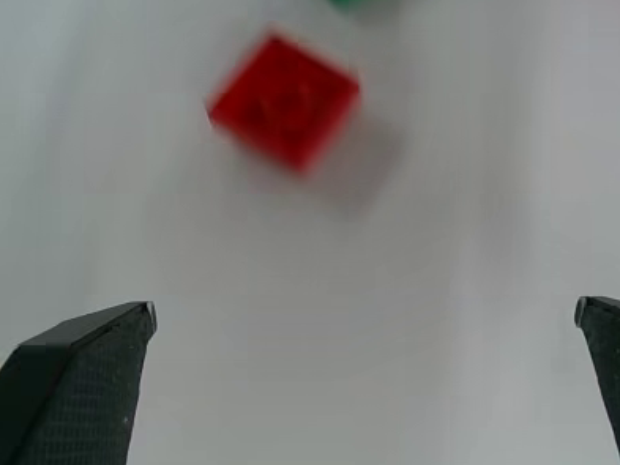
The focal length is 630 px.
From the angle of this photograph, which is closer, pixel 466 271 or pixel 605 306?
pixel 605 306

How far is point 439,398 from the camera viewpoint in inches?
6.74

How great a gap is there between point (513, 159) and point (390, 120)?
4.1cm

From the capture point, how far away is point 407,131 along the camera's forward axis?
0.660 ft

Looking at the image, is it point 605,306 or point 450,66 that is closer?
point 605,306

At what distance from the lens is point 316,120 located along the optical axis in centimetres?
18.7

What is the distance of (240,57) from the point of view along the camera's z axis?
218 millimetres

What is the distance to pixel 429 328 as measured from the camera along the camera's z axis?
0.178 m

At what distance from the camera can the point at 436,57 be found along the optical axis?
21.0 centimetres

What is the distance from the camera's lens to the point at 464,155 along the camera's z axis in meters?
0.196

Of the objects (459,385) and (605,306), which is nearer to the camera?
(605,306)

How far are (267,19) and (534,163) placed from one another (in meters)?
0.104

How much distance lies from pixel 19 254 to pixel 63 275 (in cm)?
1.9

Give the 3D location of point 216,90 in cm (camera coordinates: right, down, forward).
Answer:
(-3.1, -4.8, 21.4)

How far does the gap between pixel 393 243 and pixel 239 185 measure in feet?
0.172

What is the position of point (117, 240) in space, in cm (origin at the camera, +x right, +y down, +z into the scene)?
(-6.0, 0.3, 19.9)

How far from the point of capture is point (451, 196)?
7.56 inches

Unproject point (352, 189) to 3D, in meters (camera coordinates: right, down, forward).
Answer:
(0.013, -0.013, 0.196)

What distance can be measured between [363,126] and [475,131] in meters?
0.036

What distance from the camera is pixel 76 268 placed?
7.81 inches

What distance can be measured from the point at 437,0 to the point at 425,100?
0.041 metres
